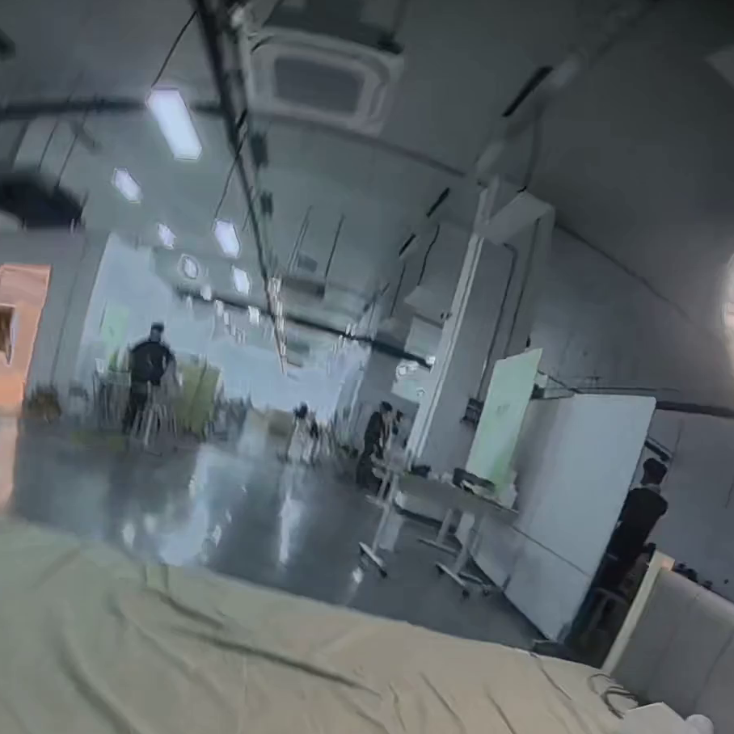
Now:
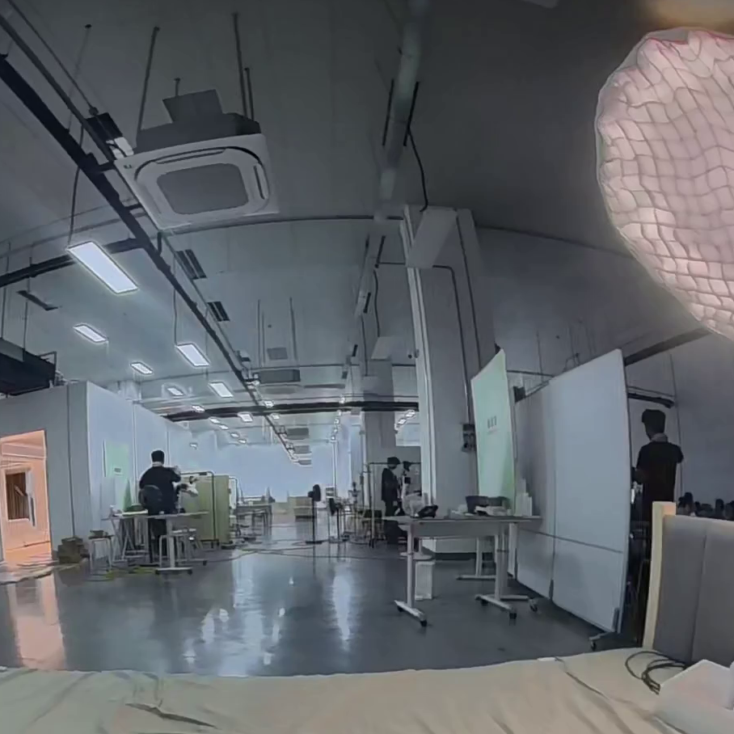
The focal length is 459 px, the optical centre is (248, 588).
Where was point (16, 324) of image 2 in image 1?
[57, 156]
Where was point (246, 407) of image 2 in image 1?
[257, 305]
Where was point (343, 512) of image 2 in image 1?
[321, 439]
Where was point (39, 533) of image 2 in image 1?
[13, 374]
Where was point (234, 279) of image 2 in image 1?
[295, 178]
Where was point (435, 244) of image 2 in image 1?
[513, 226]
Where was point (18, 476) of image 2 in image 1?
[7, 312]
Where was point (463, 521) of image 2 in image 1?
[444, 490]
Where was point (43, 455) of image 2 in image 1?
[42, 297]
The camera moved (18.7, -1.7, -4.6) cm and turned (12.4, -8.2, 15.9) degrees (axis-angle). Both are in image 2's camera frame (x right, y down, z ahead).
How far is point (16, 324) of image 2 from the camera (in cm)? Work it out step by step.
Match in image 1: (57, 156)
Lens distortion: too large to triangulate
Depth by eye ≈ 580.7 cm
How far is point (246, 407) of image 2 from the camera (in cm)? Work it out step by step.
Match in image 1: (257, 305)
Lens distortion: too large to triangulate
Depth by eye ≈ 705.2 cm
